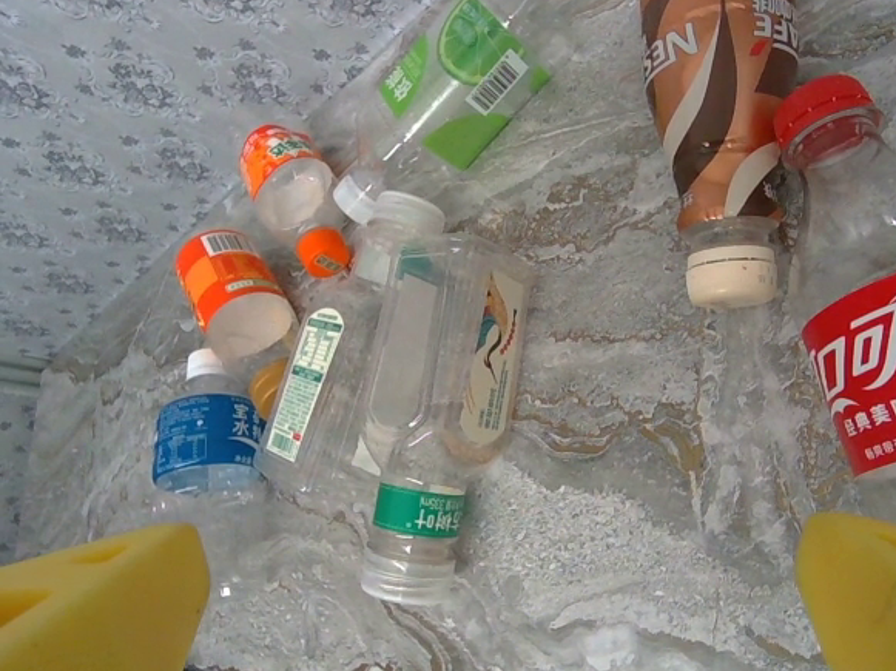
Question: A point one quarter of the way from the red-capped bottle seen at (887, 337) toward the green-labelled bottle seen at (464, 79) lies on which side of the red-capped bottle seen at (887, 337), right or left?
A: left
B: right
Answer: A

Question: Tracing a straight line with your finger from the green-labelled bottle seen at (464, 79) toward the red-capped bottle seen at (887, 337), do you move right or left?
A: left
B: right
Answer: B

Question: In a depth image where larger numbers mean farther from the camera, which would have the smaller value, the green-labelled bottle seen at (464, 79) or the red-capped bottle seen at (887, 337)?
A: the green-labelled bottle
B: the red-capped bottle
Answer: B

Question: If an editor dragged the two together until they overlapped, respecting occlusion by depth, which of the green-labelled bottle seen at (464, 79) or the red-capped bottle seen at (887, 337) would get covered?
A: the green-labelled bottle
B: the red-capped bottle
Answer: A

